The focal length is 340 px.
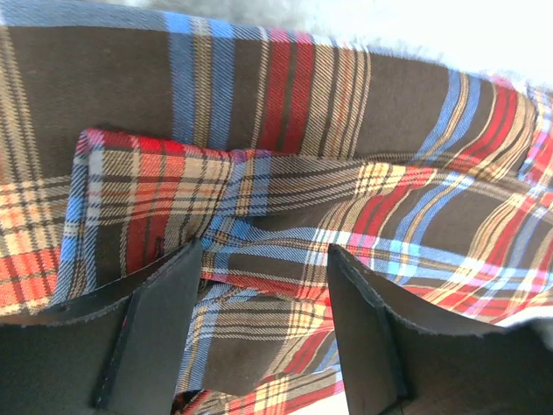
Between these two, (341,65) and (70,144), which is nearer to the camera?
(70,144)

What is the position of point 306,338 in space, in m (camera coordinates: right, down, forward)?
(0.016, 0.070, 0.183)

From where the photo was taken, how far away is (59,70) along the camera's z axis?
9.4 centimetres

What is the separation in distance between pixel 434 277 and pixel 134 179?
18.3cm

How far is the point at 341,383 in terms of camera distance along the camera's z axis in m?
0.261

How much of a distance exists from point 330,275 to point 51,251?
103mm

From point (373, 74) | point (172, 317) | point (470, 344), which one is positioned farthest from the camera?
point (373, 74)

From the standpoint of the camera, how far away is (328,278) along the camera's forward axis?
0.151m

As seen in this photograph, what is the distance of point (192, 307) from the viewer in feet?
0.450

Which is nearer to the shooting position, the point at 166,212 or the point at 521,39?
the point at 166,212

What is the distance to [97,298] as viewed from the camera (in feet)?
0.278

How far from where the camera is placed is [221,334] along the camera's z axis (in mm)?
156

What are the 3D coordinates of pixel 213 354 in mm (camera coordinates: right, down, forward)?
(-29, 68, 157)

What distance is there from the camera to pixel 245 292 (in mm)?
153

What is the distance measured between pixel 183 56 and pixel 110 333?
3.15 inches

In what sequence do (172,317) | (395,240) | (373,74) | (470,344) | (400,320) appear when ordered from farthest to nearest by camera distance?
(395,240) → (373,74) → (172,317) → (400,320) → (470,344)

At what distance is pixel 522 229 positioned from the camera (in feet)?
0.771

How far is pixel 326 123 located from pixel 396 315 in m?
0.086

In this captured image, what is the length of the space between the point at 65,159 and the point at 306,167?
0.083 meters

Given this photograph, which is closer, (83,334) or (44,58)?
(83,334)

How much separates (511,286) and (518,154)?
11.9cm

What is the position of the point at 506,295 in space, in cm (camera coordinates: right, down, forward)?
(17.8, 6.8, 26.2)

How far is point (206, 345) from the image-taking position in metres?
0.154
